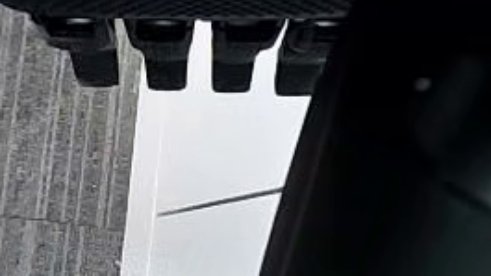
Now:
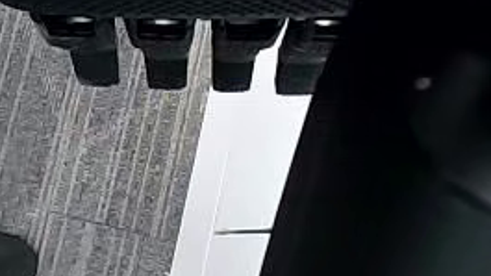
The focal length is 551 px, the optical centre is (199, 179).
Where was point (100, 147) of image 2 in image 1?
[32, 140]
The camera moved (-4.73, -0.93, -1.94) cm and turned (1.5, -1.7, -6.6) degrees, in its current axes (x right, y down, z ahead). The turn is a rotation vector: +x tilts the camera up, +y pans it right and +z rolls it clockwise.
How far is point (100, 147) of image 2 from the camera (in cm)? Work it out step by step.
In image 1: (32, 140)
Lens distortion: small
Corrected for the turn = (32, 140) rotated by (-1.5, 1.7, 6.6) degrees = (55, 137)
Disparity in x = 55 − 100 = -45 px
Pixels from centre = 55 − 199 = -144 px
Depth = (focal length × move right − pixels from centre × move ahead) ÷ disparity = (551 × (-4.73) − (-144) × (-1.94)) ÷ (-45) = (-2606.23 − 279.36) ÷ (-45) = -2885.59 ÷ (-45) = 64.1 cm
